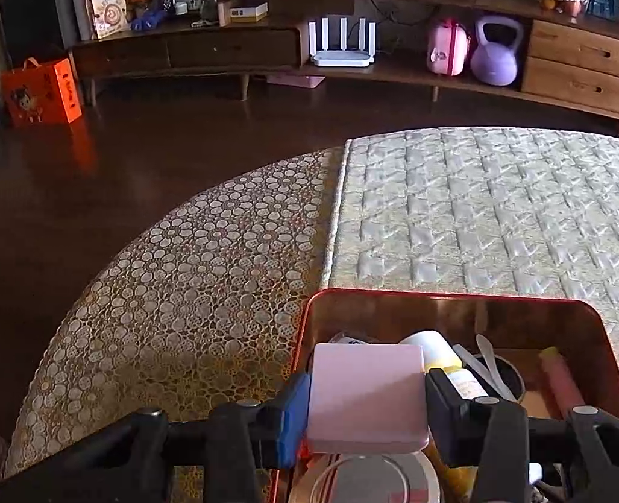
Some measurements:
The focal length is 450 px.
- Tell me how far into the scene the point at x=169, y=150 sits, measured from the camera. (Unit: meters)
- Looks like 1.572 m.
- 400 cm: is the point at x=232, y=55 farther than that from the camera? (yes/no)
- No.
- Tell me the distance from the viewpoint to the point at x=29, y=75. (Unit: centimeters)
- It's 176.0 cm away.
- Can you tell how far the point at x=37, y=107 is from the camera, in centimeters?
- It's 186.7 cm away.
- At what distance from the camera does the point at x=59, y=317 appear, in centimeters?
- That's 101.7 cm.
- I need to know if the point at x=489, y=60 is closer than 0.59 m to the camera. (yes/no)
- No.
